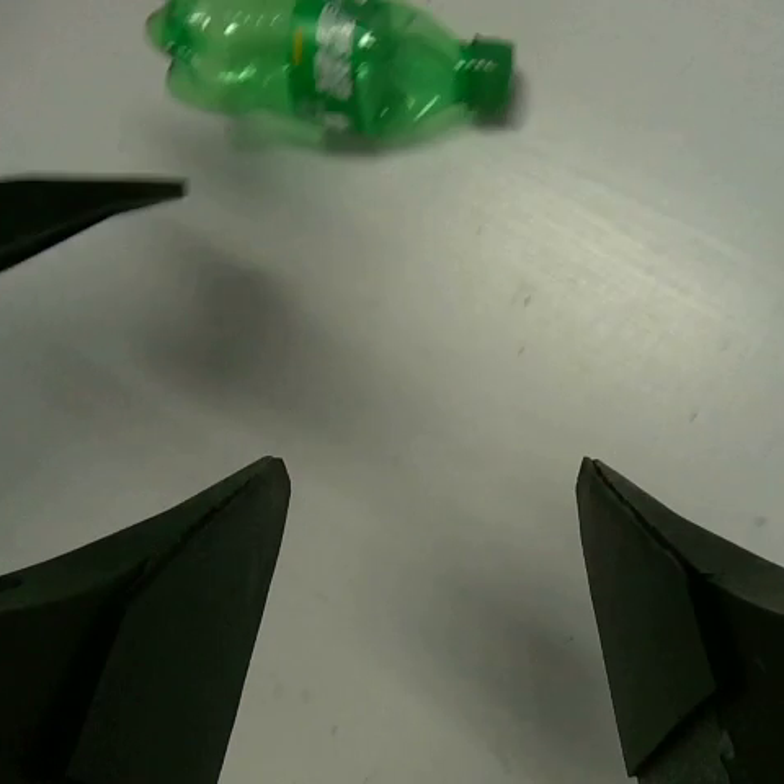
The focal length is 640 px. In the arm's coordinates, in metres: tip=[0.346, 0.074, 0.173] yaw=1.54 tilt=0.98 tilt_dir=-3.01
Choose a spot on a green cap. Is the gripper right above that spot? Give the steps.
Green cap: at (485, 56)
Going straight down, the gripper lands at: (523, 461)
Gap right in the image ≈ -0.011 m
Gap up in the image ≈ 0.176 m
Image right, in the arm's axes = (cos(yaw), sin(yaw)) = (cos(1.54), sin(1.54)) = (0.031, 1.000)
Image up, in the arm's axes = (-sin(yaw), cos(yaw)) = (-1.000, 0.031)
Move = gap right × image right + gap up × image up = -0.011 × (0.031, 1.000) + 0.176 × (-1.000, 0.031) = (-0.176, -0.006) m
Target = tip + move = (0.346, 0.074) + (-0.176, -0.006) = (0.170, 0.068) m
Distance to move = √((-0.176)² + (-0.006)²) = 0.176 m
Lined up (within 0.02 m)? 0.176 ≥ 0.02, so no
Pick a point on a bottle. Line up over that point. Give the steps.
Bottle: at (369, 69)
Going straight down, the gripper lands at: (523, 461)
Gap right in the image ≈ -0.058 m
Gap up in the image ≈ 0.166 m
Image right, in the arm's axes = (cos(yaw), sin(yaw)) = (cos(1.54), sin(1.54)) = (0.031, 1.000)
Image up, in the arm's axes = (-sin(yaw), cos(yaw)) = (-1.000, 0.031)
Move = gap right × image right + gap up × image up = -0.058 × (0.031, 1.000) + 0.166 × (-1.000, 0.031) = (-0.168, -0.053) m
Target = tip + move = (0.346, 0.074) + (-0.168, -0.053) = (0.178, 0.021) m
Distance to move = √((-0.168)² + (-0.053)²) = 0.176 m
Lined up before the move (within 0.02 m)? 0.176 ≥ 0.02, so no
